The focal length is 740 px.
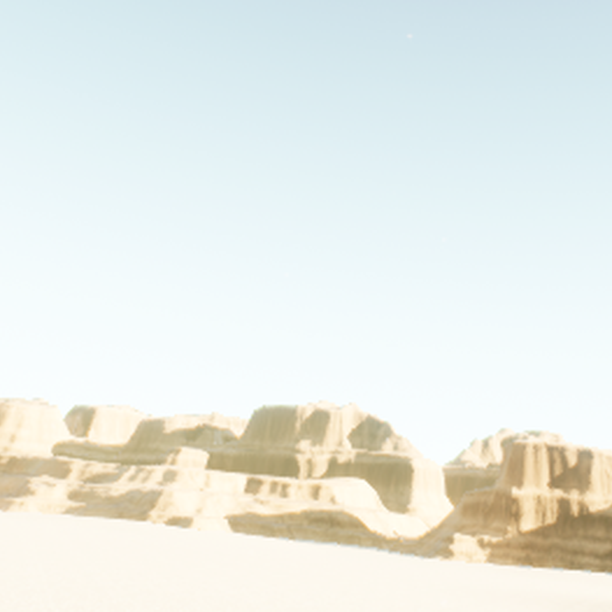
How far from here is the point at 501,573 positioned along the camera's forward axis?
75139 mm

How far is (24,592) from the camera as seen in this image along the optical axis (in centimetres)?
2782

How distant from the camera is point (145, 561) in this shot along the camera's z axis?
154ft

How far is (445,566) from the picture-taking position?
3084 inches

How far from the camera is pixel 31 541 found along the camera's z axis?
56.2 m

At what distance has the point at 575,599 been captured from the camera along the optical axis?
50.1 meters

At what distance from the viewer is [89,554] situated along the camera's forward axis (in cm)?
4816

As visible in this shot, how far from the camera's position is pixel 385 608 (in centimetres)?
3317
